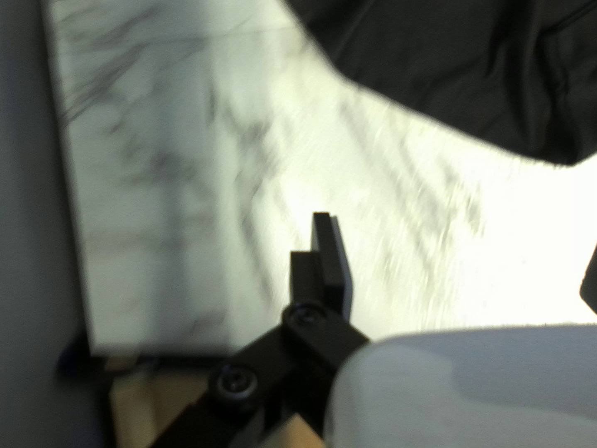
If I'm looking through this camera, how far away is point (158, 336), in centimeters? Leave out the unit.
48.1
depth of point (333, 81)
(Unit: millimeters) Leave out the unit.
414
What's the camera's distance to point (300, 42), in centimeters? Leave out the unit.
41.1
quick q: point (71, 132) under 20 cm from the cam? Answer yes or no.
No.
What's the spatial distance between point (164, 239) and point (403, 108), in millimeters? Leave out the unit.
267
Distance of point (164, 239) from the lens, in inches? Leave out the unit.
18.1
